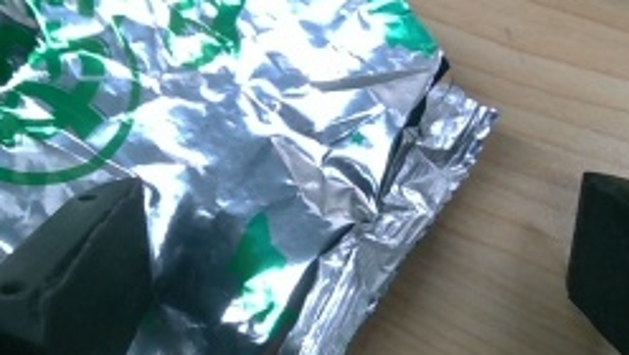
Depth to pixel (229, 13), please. 10.4 cm
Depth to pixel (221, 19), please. 10.4 cm
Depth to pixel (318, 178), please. 9.0 cm
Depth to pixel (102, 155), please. 9.8 cm
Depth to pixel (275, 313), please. 8.3 cm
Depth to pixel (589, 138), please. 11.3 cm
